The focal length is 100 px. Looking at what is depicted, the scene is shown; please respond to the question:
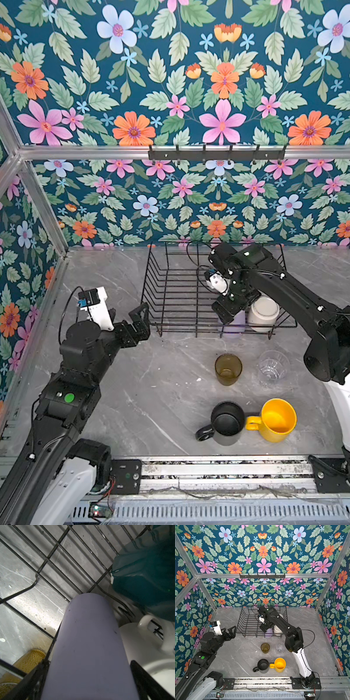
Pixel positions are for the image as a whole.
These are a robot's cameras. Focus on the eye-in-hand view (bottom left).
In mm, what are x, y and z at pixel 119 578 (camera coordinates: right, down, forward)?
(38, -38, 117)

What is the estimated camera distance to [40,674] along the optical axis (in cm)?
8.3

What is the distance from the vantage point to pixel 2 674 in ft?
0.78

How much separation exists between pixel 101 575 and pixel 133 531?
8.1 cm

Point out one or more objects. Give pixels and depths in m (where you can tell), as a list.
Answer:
- lilac tumbler [89, 638]
- dark-green mug [168, 577]: 0.062 m
- upturned white mug [153, 653]: 0.117 m

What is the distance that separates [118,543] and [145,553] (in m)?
0.10

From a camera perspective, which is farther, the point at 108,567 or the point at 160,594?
the point at 108,567

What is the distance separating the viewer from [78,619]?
103 mm

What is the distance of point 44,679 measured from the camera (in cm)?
8.9

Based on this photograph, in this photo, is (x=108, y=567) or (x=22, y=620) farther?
(x=22, y=620)

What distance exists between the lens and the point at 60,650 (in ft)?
0.27

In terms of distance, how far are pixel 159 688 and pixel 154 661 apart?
5.5 centimetres

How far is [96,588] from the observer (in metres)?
0.18

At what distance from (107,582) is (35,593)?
135 millimetres

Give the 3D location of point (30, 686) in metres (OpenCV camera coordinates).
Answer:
(-0.040, 0.049, 0.071)

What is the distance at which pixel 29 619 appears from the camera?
196mm

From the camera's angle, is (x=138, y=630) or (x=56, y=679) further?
(x=138, y=630)

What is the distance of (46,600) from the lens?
0.18 meters
